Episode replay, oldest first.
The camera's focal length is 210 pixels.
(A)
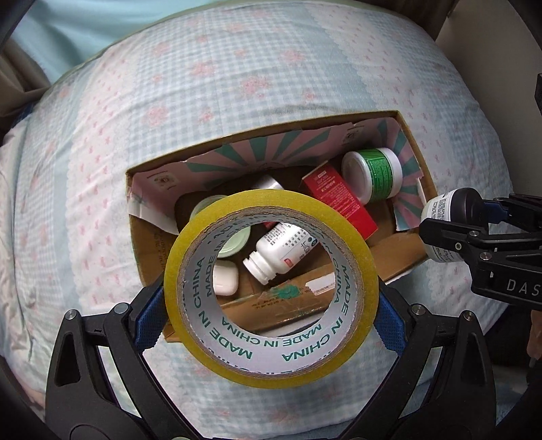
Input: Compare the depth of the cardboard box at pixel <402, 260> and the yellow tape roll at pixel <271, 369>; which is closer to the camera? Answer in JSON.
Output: {"result": "yellow tape roll"}
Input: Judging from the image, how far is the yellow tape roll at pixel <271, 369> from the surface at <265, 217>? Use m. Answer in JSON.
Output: {"result_m": 0.076}
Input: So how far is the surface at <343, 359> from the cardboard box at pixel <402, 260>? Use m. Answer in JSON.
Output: {"result_m": 0.147}
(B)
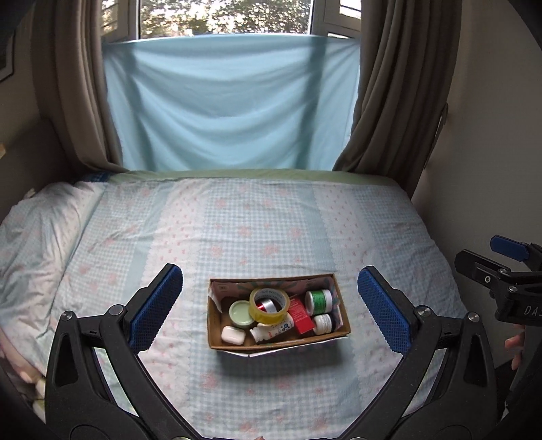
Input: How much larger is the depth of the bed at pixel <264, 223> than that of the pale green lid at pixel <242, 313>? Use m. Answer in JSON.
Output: {"result_m": 0.264}
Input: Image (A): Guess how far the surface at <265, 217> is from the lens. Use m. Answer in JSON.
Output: {"result_m": 0.093}
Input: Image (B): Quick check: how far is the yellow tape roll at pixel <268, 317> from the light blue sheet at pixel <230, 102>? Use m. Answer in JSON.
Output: {"result_m": 0.927}
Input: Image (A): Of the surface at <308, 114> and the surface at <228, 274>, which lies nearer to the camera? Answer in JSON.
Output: {"result": "surface at <228, 274>"}
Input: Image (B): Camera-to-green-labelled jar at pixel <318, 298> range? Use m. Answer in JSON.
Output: {"result_m": 0.483}
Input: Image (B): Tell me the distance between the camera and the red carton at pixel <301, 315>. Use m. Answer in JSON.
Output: {"result_m": 0.476}
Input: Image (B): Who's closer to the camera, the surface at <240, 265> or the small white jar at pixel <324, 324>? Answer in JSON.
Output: {"result": "small white jar at pixel <324, 324>"}
